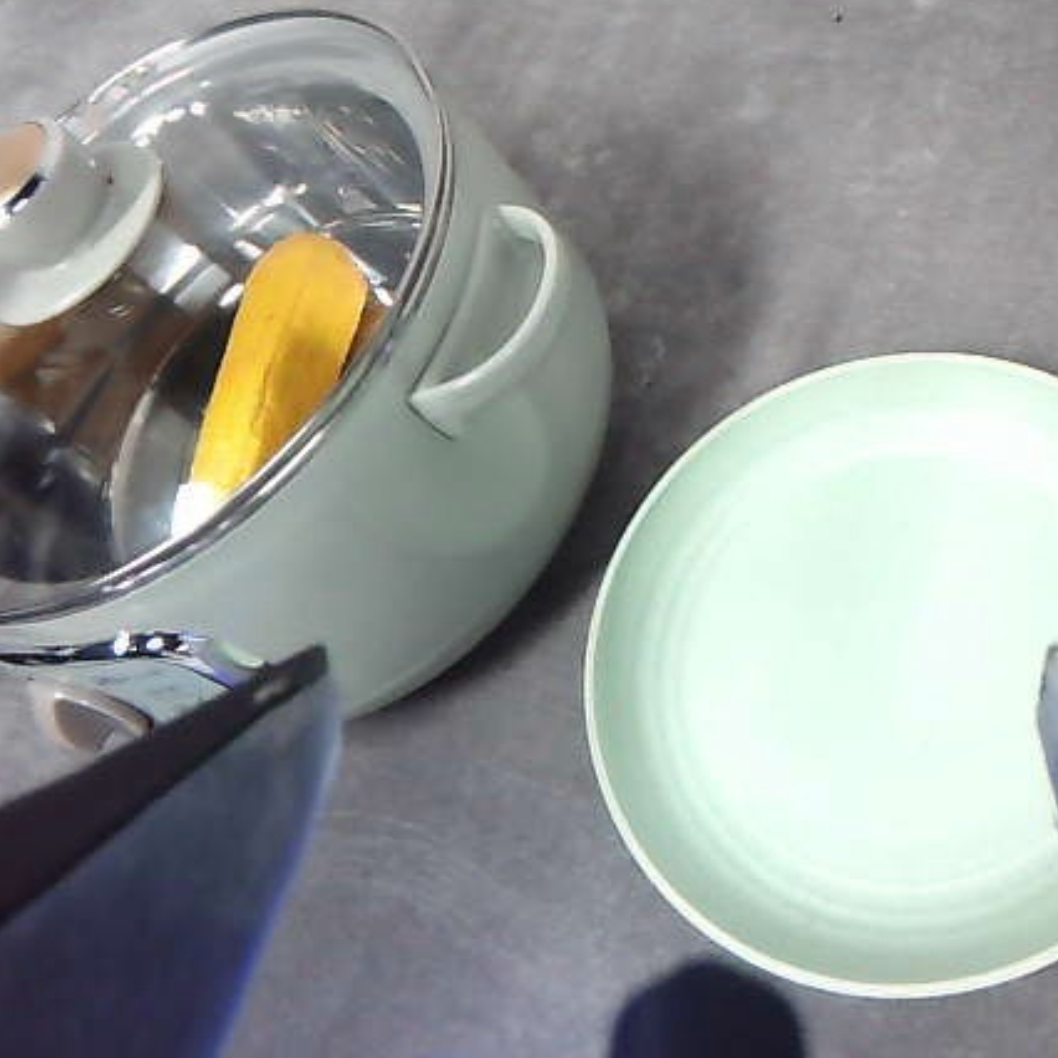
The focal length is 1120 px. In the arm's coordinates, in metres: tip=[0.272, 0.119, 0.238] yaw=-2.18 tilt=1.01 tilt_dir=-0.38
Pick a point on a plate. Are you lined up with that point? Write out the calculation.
Plate: pixel (920, 661)
Spot straight below the gripper: (943, 981)
Error right in the picture ~ 0.003 m
Error up in the picture ~ 0.094 m
Picture right, in the arm's axes = (cos(yaw), sin(yaw)) = (cos(-2.18), sin(-2.18)) = (-0.572, -0.820)
Picture up, in the arm's axes = (-sin(yaw), cos(yaw)) = (0.820, -0.572)
Move = error right * picture right + error up * picture up = 0.003 * (-0.572, -0.820) + 0.094 * (0.820, -0.572) = (0.075, -0.056) m
Goal = tip + move = (0.272, 0.119) + (0.075, -0.056) = (0.347, 0.063) m
Length of the move = sqrt(0.075**2 + (-0.056)**2) = 0.094 m
Lined up (within 0.02 m)? 0.094 >= 0.02, so no
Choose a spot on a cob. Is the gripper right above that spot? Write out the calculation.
Cob: pixel (281, 363)
Spot straight below the gripper: (943, 981)
Error right in the picture ~ -0.211 m
Error up in the picture ~ 0.209 m
Picture right, in the arm's axes = (cos(yaw), sin(yaw)) = (cos(-2.18), sin(-2.18)) = (-0.572, -0.820)
Picture up, in the arm's axes = (-sin(yaw), cos(yaw)) = (0.820, -0.572)
Move = error right * picture right + error up * picture up = -0.211 * (-0.572, -0.820) + 0.209 * (0.820, -0.572) = (0.292, 0.053) m
Goal = tip + move = (0.272, 0.119) + (0.292, 0.053) = (0.564, 0.172) m
Length of the move = sqrt(0.292**2 + 0.053**2) = 0.297 m
Lined up (within 0.02 m)? 0.297 >= 0.02, so no
